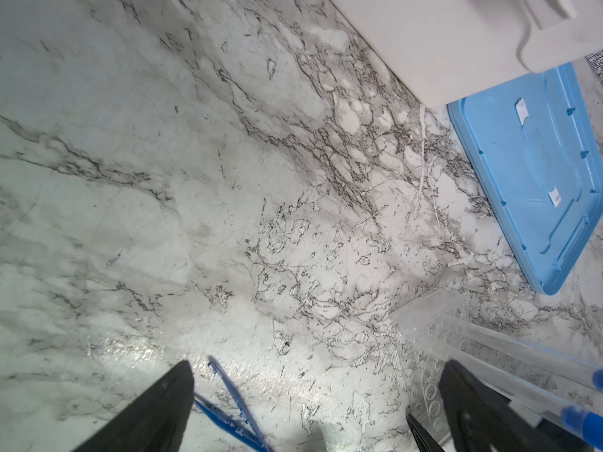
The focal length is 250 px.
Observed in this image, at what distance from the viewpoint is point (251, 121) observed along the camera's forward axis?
216 mm

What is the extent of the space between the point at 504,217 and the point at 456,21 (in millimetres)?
233

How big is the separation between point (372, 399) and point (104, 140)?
1.054 ft

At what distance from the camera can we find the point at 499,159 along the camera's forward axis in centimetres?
32.1

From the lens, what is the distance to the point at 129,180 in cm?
18.8

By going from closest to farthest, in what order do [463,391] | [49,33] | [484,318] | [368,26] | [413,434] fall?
1. [463,391]
2. [49,33]
3. [368,26]
4. [413,434]
5. [484,318]

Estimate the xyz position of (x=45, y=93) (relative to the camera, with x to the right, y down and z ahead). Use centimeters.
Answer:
(-16.3, -7.8, 17.3)

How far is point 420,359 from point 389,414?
0.066 meters

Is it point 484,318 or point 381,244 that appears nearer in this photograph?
point 381,244

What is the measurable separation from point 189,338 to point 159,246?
0.233 feet

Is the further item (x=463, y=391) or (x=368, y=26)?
(x=368, y=26)

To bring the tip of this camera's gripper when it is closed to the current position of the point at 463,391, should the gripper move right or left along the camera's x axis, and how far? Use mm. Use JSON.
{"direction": "right", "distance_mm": 46}

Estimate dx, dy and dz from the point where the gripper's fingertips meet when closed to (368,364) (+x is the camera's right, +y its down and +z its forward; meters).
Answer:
(0.067, 0.084, 0.167)

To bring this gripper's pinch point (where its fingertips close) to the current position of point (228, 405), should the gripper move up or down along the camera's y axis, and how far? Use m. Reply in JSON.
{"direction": "down", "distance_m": 0.088}

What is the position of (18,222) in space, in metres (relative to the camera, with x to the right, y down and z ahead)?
(-0.177, -0.002, 0.169)

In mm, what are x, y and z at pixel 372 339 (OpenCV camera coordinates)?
(76, 113, 261)

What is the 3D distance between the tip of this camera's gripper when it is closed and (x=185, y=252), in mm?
147

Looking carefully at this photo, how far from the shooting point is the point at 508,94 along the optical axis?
1.063ft

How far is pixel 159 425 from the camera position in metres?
0.077

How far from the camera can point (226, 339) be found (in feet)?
0.694

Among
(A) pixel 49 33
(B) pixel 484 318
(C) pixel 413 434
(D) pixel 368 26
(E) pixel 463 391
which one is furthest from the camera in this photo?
(B) pixel 484 318

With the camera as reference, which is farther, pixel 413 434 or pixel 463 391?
pixel 413 434

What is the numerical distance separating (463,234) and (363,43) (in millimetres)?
236

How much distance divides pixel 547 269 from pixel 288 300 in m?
0.408

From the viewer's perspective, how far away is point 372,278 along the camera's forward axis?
0.260 metres

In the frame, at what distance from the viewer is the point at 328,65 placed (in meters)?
0.240

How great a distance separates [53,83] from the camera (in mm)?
174
